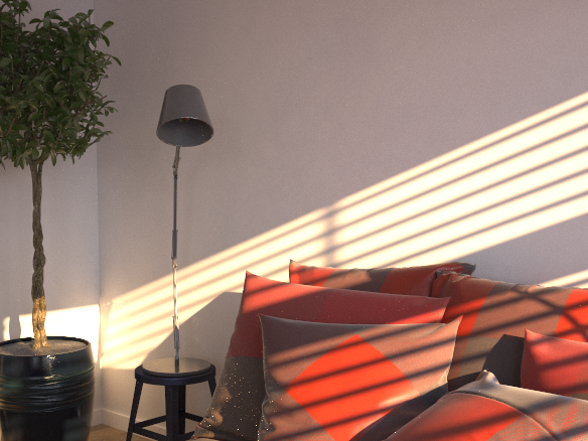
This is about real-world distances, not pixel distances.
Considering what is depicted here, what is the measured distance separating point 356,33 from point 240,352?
1288mm

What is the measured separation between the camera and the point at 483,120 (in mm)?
3000

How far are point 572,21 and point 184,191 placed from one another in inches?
75.9

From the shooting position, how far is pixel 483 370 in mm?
2515

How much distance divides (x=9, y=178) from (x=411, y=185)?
1.94m

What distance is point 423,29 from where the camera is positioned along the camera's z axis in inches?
124

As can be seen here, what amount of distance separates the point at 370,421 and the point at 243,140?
1.72 m

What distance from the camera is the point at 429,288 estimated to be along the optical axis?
292cm

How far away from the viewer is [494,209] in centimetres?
299

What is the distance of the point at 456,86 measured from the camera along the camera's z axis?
121 inches

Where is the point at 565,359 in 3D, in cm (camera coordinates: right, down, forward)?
(71, 36, 227)

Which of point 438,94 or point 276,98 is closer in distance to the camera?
point 438,94

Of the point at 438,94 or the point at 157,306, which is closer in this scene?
the point at 438,94

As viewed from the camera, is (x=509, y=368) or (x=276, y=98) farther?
(x=276, y=98)

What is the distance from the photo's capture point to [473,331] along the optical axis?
2.61 meters

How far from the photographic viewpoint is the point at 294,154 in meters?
3.59

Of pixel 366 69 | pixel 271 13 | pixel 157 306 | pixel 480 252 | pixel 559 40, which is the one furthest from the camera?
pixel 157 306

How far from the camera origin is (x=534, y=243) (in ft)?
9.48

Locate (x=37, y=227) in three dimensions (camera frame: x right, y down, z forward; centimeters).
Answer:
(-107, 3, 383)

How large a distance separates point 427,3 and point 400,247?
0.87m

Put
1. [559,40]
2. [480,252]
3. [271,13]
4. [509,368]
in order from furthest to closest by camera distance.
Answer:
1. [271,13]
2. [480,252]
3. [559,40]
4. [509,368]

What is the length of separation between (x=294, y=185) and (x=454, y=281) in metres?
0.99

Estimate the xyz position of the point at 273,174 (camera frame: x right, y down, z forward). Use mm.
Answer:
(-82, -186, 3676)
